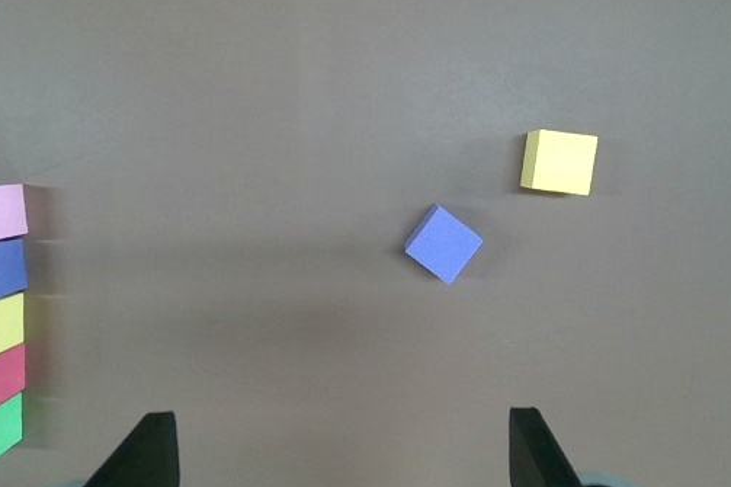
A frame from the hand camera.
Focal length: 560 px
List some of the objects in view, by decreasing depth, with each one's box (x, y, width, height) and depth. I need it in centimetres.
1. blue cube: [405, 205, 77, 78]; 59.5 cm
2. yellow cube: [520, 129, 77, 66]; 58.2 cm

